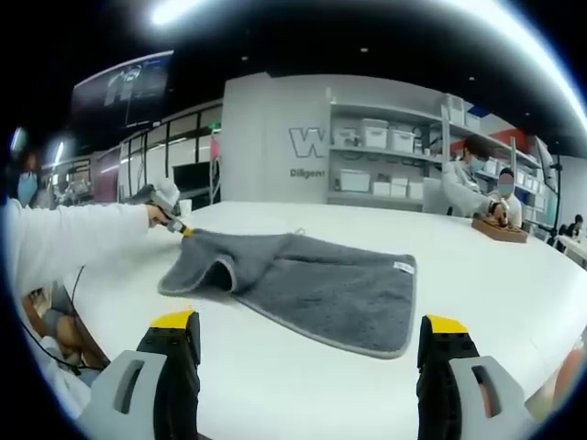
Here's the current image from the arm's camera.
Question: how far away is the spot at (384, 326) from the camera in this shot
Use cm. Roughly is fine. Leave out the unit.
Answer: 24

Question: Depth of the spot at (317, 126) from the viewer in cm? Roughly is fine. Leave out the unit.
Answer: 256

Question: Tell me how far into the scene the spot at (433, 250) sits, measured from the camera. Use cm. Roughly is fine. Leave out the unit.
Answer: 52

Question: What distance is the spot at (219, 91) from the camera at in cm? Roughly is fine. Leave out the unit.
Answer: 280

